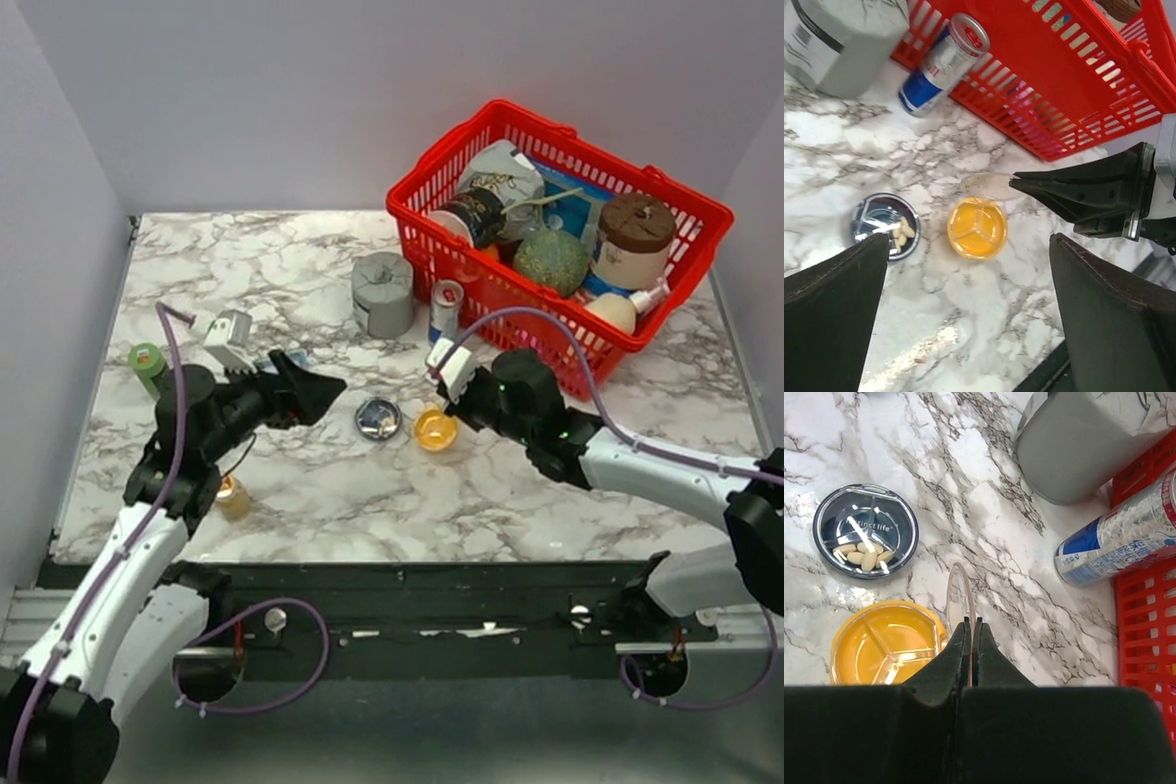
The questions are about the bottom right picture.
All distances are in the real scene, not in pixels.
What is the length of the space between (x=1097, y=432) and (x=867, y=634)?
0.218m

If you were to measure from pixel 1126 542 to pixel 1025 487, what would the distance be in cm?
13.0

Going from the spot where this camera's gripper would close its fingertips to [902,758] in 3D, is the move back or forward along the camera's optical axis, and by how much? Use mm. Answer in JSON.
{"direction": "back", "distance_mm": 107}

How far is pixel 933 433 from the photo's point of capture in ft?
0.984

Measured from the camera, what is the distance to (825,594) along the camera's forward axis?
239mm

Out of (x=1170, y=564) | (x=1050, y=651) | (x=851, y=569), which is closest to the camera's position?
(x=851, y=569)

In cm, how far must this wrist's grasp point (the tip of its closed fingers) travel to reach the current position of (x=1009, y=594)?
14.3

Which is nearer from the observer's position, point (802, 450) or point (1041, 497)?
point (802, 450)

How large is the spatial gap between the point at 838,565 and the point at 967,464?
15.4 centimetres

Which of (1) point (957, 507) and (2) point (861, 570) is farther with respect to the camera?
(1) point (957, 507)

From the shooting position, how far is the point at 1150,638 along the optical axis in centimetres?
26.2

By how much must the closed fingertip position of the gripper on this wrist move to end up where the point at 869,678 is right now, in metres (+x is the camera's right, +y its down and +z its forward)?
(-0.066, 0.035, 0.050)

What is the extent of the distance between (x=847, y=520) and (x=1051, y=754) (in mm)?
247

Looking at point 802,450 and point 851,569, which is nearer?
point 851,569

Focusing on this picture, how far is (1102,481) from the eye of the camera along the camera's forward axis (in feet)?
0.955

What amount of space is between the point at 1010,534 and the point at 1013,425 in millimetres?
125

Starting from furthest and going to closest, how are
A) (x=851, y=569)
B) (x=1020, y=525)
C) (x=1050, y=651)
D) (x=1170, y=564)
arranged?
(x=1020, y=525) > (x=1050, y=651) > (x=1170, y=564) > (x=851, y=569)

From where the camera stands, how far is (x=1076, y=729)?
0.031 meters

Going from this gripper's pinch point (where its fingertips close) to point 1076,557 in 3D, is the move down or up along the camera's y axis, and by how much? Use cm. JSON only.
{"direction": "up", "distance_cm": 4.7}

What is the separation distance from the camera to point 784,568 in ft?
0.769

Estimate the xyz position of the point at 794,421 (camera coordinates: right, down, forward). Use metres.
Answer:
(-0.150, -0.135, 0.261)

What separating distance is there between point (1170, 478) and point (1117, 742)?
0.211 m

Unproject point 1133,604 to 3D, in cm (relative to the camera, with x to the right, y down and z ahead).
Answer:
(14.2, 1.5, 29.1)

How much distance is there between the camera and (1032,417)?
279 millimetres

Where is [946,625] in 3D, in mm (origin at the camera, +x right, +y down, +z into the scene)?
(-27, 30, 262)

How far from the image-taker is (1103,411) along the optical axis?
0.223 meters

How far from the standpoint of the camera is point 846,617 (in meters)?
0.240
